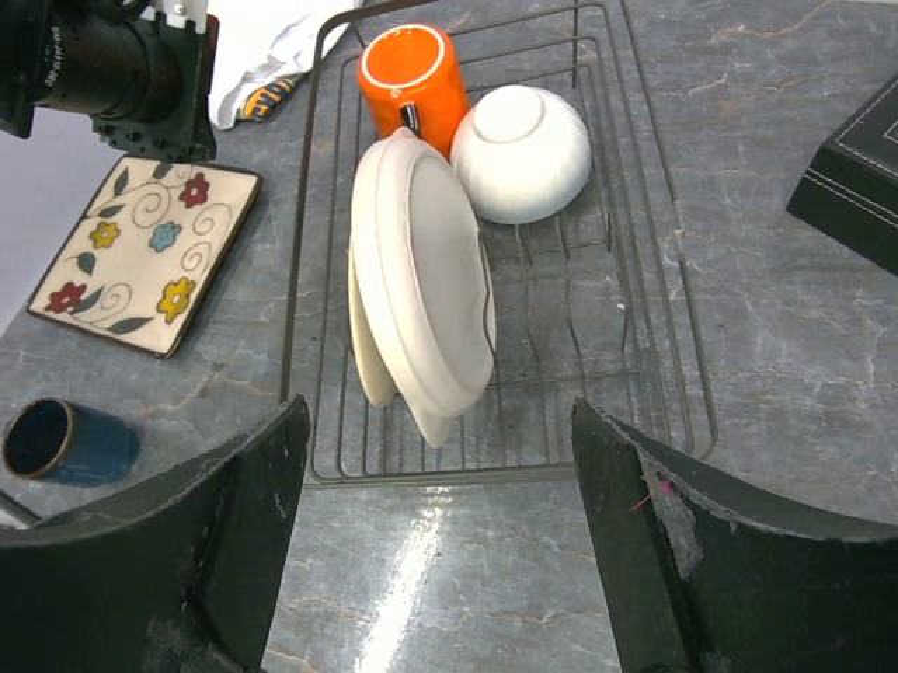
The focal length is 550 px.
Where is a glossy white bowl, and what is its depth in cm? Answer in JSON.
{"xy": [519, 147], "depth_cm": 41.4}
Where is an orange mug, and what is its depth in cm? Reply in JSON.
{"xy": [410, 77], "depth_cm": 43.1}
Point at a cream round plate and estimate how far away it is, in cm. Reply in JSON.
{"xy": [421, 281], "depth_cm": 29.5}
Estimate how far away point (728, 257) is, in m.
0.42
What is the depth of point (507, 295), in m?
0.46
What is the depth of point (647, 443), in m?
0.11
